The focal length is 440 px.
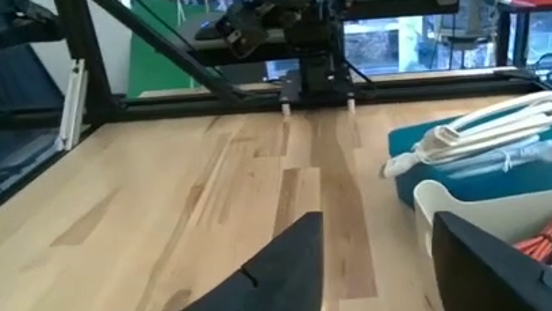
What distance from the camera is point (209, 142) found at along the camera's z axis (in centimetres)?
64.4

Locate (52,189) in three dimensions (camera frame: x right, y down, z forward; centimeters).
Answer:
(-25.9, 4.0, 55.9)

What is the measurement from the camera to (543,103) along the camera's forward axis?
33.1 cm

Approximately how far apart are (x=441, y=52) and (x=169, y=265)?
2.860 metres

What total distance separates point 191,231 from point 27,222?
18.4 cm

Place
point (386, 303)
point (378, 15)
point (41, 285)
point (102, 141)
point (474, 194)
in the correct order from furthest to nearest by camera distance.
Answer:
point (378, 15) → point (102, 141) → point (41, 285) → point (474, 194) → point (386, 303)

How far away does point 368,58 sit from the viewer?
3116mm

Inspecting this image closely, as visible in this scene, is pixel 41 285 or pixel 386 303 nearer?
pixel 386 303

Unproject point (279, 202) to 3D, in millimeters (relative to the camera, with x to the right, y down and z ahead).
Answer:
(5, 49, 465)

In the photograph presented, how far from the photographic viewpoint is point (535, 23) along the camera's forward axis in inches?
119.19

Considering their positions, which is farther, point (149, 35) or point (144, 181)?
point (149, 35)

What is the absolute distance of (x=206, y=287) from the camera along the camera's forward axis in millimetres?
359

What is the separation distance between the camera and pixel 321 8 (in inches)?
25.24

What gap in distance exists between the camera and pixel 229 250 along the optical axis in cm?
39.8

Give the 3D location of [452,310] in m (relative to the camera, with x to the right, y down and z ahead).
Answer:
(0.037, 0.032, 0.087)

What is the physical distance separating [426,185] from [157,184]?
0.340 metres

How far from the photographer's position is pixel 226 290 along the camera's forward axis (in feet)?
0.227

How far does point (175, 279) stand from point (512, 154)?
29.0 cm

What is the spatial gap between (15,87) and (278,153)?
288.9cm

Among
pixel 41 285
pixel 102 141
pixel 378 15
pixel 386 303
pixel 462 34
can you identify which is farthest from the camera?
pixel 462 34

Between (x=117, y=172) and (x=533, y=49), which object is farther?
(x=533, y=49)

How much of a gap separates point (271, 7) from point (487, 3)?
226.6 cm

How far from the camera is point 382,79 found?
794 millimetres
